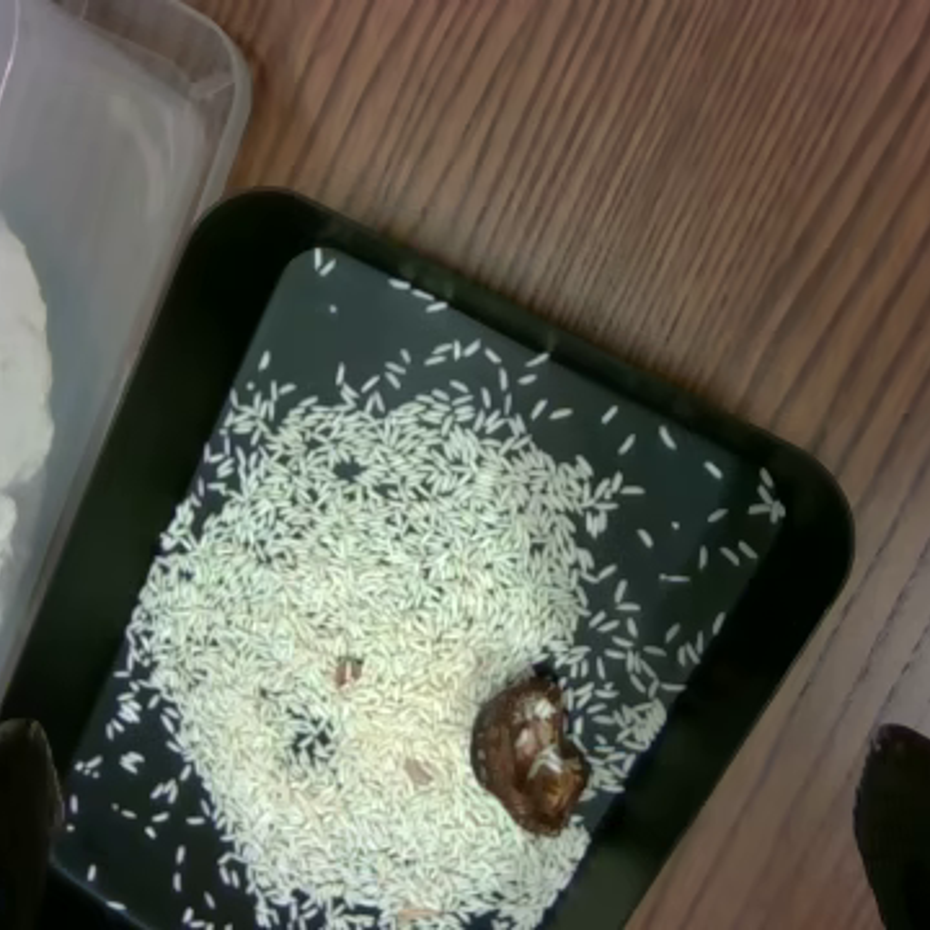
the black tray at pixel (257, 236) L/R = left
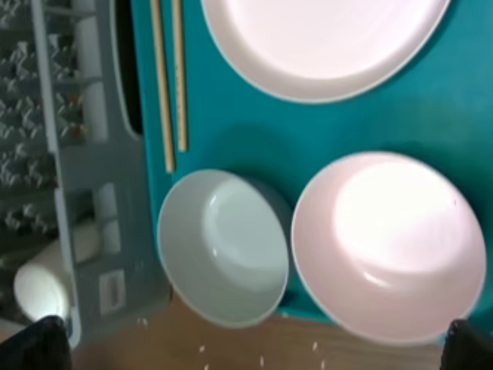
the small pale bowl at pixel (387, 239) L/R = right
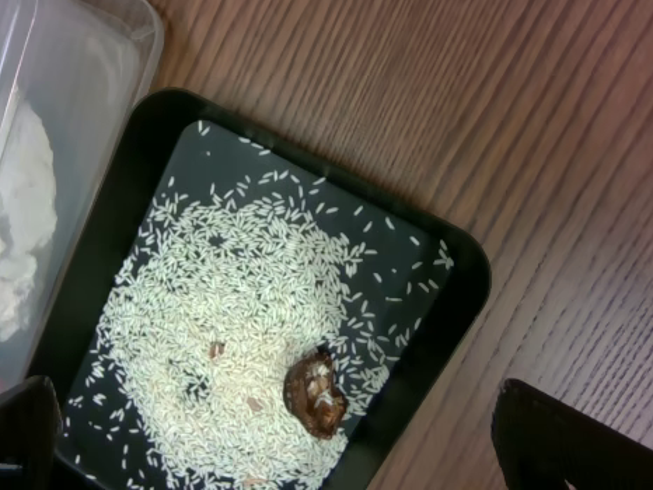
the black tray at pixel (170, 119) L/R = left
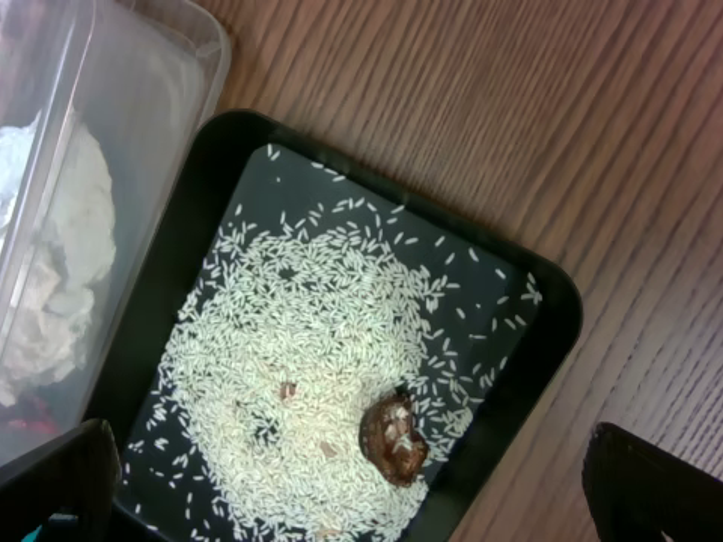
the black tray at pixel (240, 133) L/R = left
